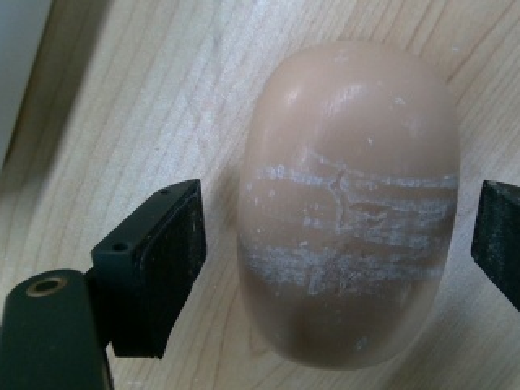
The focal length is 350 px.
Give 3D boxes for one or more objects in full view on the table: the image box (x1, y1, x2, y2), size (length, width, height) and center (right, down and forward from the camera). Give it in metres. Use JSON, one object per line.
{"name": "brown soap bar", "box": [237, 42, 460, 369], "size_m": [0.084, 0.053, 0.028], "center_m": [0.023, 0.004, 0.096]}

